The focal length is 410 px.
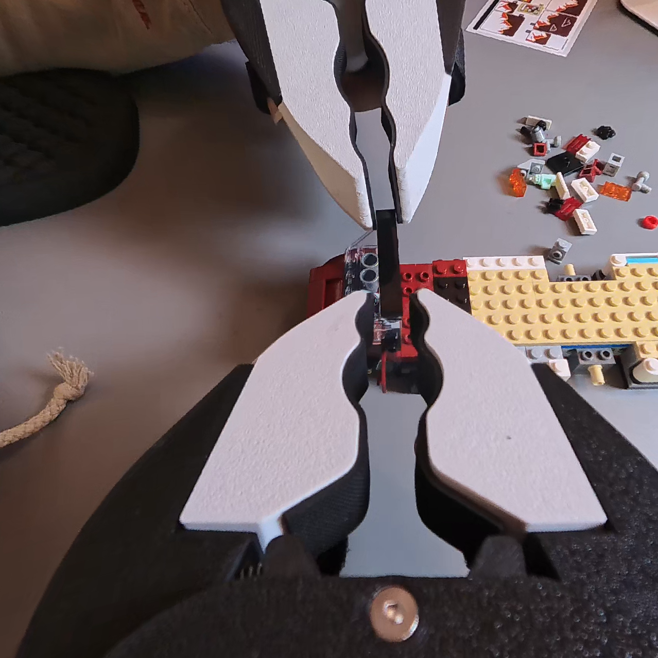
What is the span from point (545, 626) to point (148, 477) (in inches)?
2.50

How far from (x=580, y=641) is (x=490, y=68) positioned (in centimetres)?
35.4

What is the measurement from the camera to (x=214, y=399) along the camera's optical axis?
0.091 metres

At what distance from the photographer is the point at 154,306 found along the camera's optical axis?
0.238 m

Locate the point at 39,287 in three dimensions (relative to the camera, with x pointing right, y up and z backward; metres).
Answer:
(-0.154, 0.023, -0.255)

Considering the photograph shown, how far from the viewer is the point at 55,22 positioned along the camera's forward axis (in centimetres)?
28.4

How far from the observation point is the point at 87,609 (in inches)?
2.35

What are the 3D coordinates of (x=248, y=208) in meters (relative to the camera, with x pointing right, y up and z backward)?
(-0.045, 0.073, -0.262)

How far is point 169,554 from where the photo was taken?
64 millimetres

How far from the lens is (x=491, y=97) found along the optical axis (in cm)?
27.9

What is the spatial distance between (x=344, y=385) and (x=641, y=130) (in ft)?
0.968

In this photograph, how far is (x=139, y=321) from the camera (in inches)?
9.25

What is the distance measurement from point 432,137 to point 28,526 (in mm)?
227

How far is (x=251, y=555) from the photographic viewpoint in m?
0.064

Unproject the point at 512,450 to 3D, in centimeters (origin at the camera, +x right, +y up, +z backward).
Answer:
(3.3, -2.2, -7.0)

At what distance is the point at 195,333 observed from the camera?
226 millimetres
